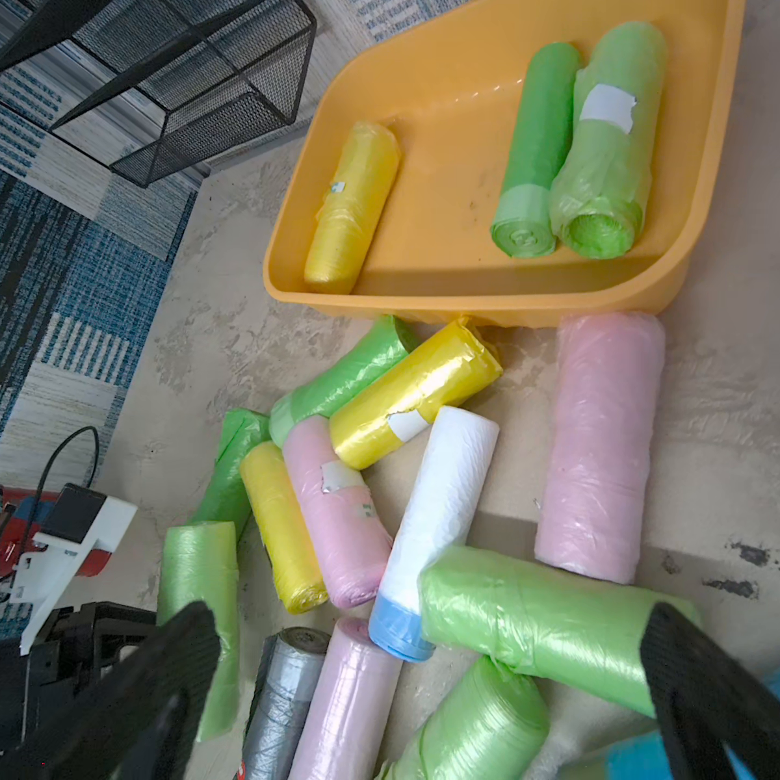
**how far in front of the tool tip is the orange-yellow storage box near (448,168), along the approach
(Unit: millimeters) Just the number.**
388

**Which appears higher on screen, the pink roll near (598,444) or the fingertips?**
The pink roll near (598,444)

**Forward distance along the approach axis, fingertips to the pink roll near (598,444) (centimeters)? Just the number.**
13.3

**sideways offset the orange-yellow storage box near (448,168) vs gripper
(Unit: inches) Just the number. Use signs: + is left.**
-0.6

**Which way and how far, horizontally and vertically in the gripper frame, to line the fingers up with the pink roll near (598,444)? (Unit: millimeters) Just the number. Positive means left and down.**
(-88, 41)

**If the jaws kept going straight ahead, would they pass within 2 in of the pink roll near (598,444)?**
No

